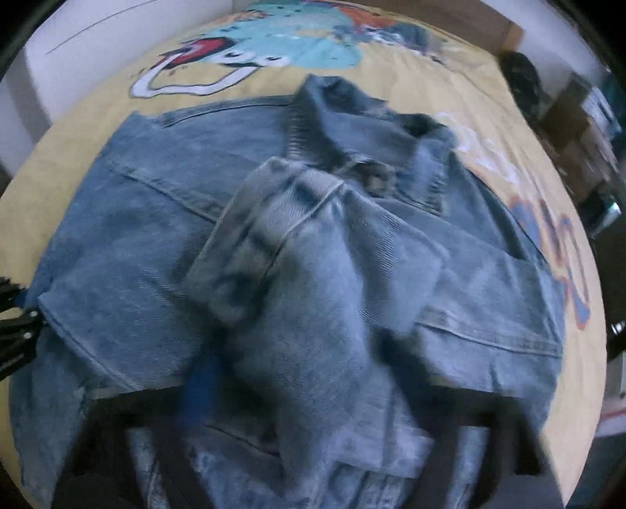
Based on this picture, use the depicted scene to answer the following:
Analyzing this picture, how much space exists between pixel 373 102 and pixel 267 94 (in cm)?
10.9

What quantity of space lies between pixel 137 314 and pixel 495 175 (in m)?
0.367

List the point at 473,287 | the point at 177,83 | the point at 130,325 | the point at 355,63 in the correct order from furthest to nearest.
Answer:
the point at 355,63 > the point at 177,83 > the point at 473,287 > the point at 130,325

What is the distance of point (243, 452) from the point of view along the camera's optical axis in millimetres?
87

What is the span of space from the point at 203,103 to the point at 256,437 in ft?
0.910

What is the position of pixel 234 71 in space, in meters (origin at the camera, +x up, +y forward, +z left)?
(0.251, 0.223, 0.096)

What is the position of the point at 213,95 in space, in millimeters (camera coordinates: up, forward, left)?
(183, 194, 102)

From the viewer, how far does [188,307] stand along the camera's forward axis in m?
0.112

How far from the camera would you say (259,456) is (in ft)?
0.283

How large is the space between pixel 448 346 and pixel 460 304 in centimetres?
2.9

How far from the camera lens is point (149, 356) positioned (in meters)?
0.100

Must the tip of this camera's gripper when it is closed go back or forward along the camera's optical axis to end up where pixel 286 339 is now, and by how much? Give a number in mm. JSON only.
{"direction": "back", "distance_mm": 45}

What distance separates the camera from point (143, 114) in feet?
0.594

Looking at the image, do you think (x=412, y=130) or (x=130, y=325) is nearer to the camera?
(x=130, y=325)

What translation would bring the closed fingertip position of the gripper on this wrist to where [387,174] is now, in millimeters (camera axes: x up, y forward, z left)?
(97, 16, -50)

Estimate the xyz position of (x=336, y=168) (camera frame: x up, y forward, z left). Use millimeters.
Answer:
(66, 150, -18)

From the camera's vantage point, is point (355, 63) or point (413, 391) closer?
point (413, 391)

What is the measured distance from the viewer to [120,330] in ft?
0.330

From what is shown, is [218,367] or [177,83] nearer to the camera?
[218,367]

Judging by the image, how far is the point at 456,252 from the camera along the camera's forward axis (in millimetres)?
143

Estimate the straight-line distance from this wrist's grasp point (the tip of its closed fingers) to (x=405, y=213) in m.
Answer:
0.093

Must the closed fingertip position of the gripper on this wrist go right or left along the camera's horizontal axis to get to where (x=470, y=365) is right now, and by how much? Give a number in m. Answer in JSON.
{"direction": "right", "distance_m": 0.097}

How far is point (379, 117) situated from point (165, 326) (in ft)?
0.783

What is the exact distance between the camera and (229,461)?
0.273ft

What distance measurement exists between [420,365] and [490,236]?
0.482ft

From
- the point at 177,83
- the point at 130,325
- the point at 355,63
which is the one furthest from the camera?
the point at 355,63

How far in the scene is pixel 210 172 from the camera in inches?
5.56
